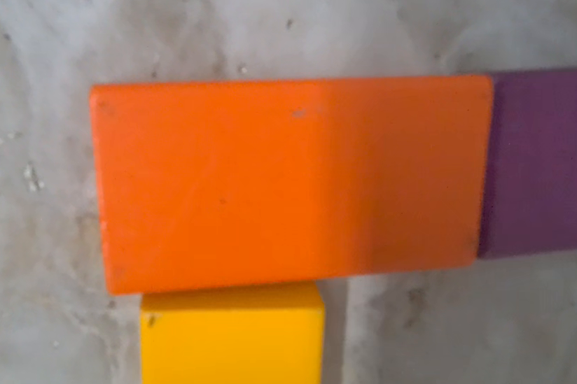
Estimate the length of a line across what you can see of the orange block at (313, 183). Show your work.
Actual span ~ 5.9 cm
Opposite edges: (99, 189), (483, 179)
Span in pixels = sqrt((483 - 99)**2 + (189 - 179)**2) = 384 px
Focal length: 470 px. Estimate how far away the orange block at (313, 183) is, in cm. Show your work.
Depth = focal length * actual span / span in pixels = 470 * 5.9 / 384 = 7.2 cm
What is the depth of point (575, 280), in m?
0.100
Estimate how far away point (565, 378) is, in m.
0.106
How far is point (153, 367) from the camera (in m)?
0.075
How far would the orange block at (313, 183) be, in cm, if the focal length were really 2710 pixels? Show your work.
Depth = focal length * actual span / span in pixels = 2710 * 5.9 / 384 = 41.6 cm
